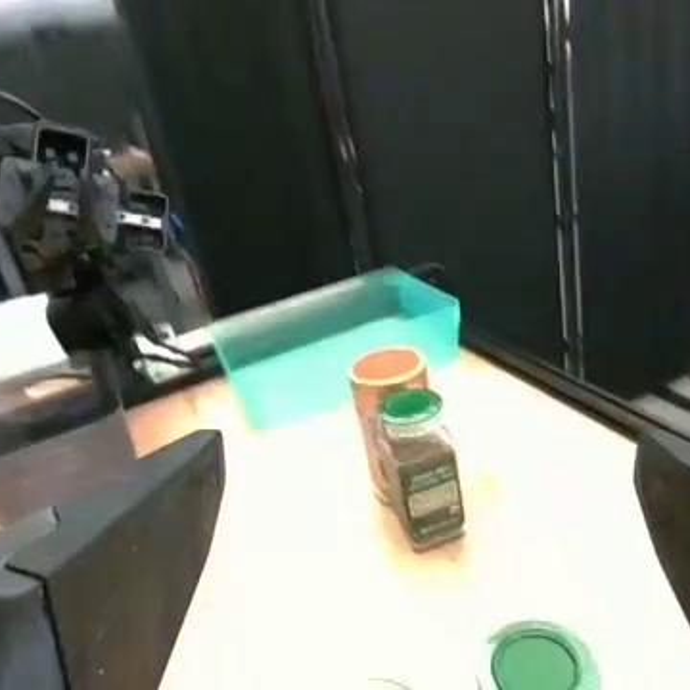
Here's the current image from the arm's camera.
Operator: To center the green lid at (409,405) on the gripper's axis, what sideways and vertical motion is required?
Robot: 1.4 cm right / 12.2 cm down
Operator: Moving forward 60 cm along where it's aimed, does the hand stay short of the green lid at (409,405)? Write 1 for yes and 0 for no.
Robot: 0
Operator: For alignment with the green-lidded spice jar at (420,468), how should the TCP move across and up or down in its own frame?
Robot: 2.2 cm right / 16.1 cm down
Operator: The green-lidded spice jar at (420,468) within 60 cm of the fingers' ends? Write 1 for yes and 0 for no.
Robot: 1
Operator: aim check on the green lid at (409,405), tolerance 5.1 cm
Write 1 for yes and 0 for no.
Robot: 0
